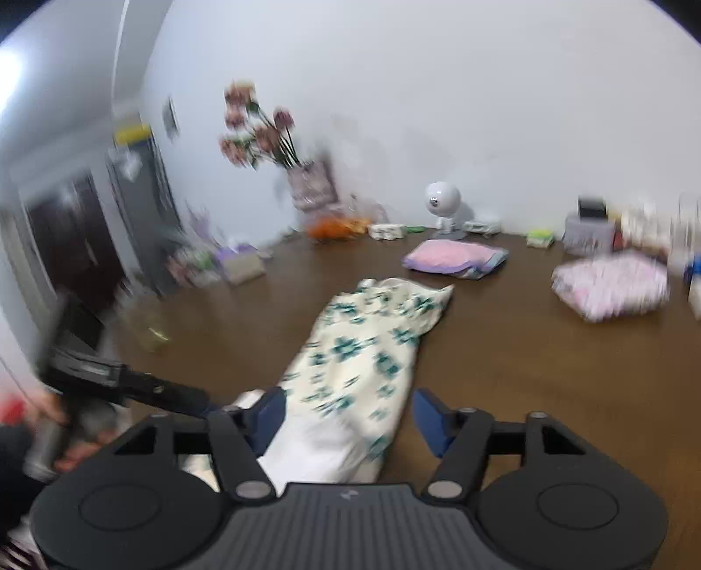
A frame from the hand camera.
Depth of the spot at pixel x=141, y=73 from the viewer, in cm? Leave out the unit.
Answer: 190.8
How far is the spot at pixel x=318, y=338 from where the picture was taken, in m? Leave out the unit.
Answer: 0.366
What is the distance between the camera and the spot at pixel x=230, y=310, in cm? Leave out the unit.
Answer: 52.8
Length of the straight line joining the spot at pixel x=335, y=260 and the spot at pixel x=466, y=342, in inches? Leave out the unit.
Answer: 13.5
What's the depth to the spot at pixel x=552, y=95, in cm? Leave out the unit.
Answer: 43.7
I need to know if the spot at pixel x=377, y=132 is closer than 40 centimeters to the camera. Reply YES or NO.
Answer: NO
